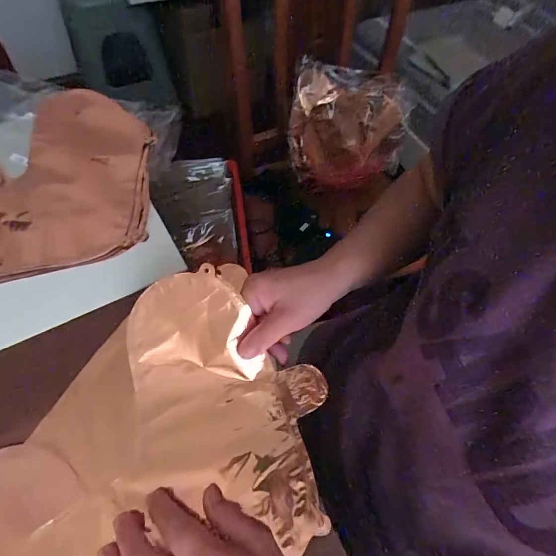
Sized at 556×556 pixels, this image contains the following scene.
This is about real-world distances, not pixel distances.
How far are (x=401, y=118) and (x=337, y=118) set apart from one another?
0.558 ft

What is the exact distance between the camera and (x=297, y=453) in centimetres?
31.3

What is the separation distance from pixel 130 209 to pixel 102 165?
0.242 ft

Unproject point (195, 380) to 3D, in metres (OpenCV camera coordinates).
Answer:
(-0.074, 0.092, 0.329)

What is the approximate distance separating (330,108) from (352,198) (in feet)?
0.724

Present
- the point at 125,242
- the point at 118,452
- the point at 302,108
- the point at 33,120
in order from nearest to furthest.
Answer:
the point at 118,452 → the point at 125,242 → the point at 33,120 → the point at 302,108

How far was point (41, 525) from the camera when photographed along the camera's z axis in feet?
0.894

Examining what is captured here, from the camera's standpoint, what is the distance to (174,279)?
1.080 feet

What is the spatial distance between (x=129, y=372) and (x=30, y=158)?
0.311m

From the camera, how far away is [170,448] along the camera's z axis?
1.010 feet

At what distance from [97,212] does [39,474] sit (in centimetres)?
27.0

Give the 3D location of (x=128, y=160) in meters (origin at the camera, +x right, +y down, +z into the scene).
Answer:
(-0.185, -0.146, 0.453)

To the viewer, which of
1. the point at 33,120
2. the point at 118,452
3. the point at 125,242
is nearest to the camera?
the point at 118,452

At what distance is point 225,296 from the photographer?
332mm

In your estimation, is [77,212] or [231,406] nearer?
[231,406]

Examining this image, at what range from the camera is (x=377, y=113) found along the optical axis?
2.969 feet

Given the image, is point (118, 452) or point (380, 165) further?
point (380, 165)

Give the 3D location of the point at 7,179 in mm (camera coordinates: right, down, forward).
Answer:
(-324, -118, 438)

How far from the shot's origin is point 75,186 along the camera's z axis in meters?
0.438

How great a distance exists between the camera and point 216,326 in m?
0.335

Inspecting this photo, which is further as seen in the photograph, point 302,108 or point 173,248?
point 302,108

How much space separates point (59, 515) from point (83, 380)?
10.4 centimetres

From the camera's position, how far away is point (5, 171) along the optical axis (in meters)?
0.442
